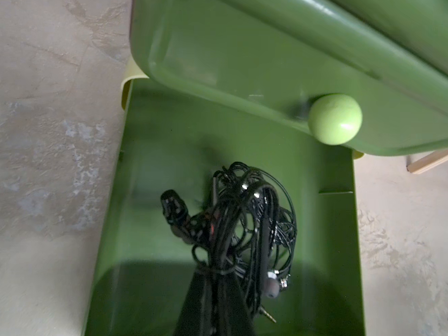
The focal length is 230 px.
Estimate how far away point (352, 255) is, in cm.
19.0
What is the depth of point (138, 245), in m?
0.160
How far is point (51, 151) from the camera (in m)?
0.157
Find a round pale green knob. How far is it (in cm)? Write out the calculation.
Pixel: (336, 112)
Opposite edges: (335, 94), (335, 144)
Size in pixels = 144 − 94 = 50 px
Actual size ≈ 2.2 cm
Depth = focal length × actual size ÷ size in pixels = 230 × 2.2 ÷ 50 = 10.1 cm
